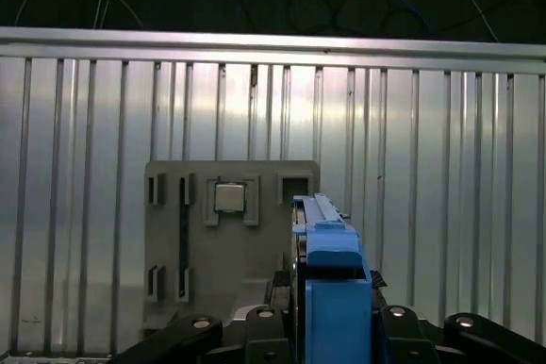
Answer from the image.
(1) Determine whether the square silver processor chip at (229, 199) is wider than 0.7 inches. (Y/N)
Solution: Y
(2) What depth does the camera see the square silver processor chip at (229, 199) at? In inches, please. Round it.
Solution: 17 inches
